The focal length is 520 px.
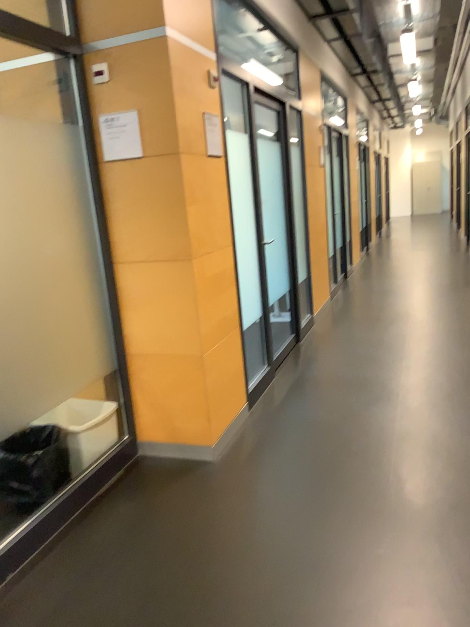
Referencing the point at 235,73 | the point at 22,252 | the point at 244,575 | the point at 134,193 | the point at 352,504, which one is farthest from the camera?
the point at 235,73

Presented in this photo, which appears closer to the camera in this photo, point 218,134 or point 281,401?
point 218,134

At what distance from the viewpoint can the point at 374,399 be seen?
3.39 metres

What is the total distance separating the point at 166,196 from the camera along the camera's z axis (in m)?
2.49

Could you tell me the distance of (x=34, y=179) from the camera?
2217 mm

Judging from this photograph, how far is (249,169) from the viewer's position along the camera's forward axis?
3.59 metres

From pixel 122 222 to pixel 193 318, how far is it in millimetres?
595

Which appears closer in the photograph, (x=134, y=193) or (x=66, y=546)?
(x=66, y=546)

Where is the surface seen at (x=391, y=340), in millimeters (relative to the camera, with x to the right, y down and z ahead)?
(1362, 252, 4562)

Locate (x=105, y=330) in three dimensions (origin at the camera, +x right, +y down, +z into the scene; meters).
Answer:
(-0.70, 0.10, 2.79)

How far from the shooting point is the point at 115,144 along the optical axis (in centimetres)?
252

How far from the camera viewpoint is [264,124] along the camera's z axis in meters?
3.97

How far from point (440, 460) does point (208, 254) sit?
1.56 metres

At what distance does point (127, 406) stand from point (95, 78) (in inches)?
66.0

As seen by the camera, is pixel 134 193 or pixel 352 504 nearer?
pixel 352 504

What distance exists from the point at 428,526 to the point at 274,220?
105 inches

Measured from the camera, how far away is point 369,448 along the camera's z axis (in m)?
2.76

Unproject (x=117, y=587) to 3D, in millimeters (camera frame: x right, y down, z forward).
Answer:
(-433, 1010, 1909)

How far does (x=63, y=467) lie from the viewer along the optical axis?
2.49 m

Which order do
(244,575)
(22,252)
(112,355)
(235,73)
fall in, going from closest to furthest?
(244,575) → (22,252) → (112,355) → (235,73)

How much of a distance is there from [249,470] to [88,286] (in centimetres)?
127

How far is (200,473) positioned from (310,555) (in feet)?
2.77

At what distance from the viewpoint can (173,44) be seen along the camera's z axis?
2.40 m
